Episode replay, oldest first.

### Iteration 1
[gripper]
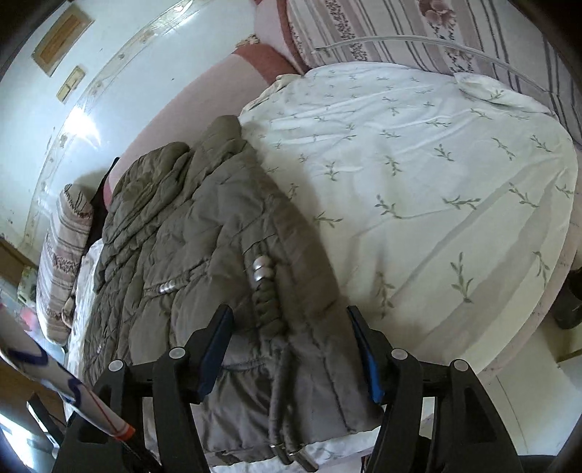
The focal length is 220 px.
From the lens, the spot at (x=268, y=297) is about 116mm away.

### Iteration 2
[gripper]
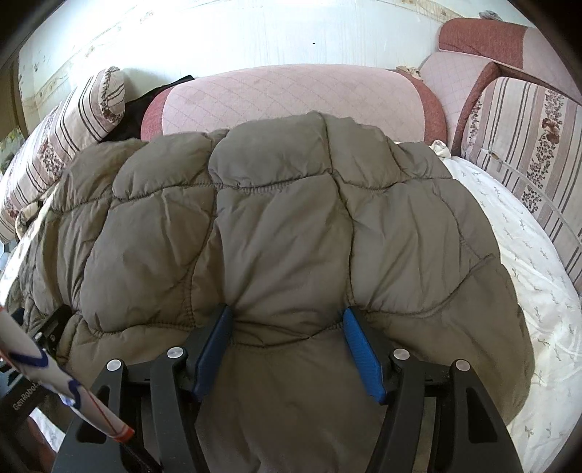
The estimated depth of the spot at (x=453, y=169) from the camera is 369mm.
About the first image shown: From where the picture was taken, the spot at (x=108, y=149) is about 690mm away.
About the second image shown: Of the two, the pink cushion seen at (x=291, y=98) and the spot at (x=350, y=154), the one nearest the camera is the spot at (x=350, y=154).
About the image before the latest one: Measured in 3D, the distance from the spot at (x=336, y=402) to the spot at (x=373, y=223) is 110mm.
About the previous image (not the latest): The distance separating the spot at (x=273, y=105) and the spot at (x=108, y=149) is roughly 822mm.
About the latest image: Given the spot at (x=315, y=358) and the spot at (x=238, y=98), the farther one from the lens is the spot at (x=238, y=98).
